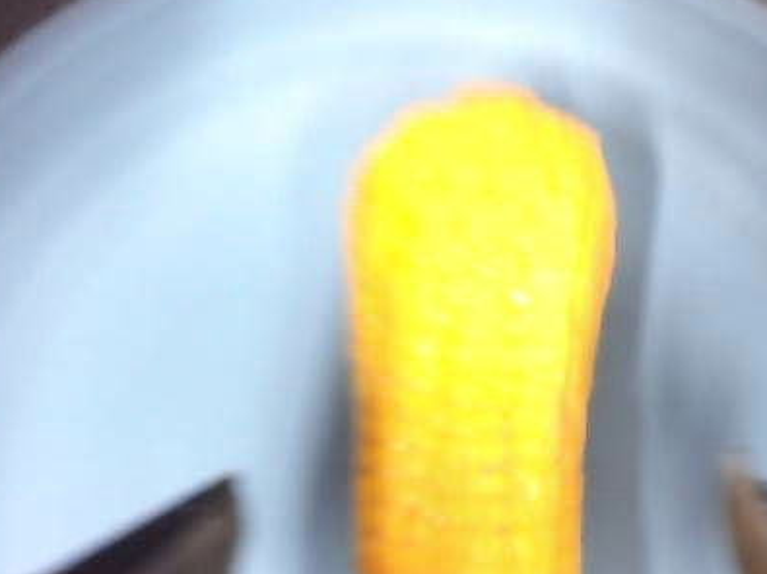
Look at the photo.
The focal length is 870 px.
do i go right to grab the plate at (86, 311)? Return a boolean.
false
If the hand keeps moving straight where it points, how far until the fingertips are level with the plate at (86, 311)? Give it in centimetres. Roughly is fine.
~3 cm
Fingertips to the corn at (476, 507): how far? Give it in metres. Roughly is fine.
~0.02 m
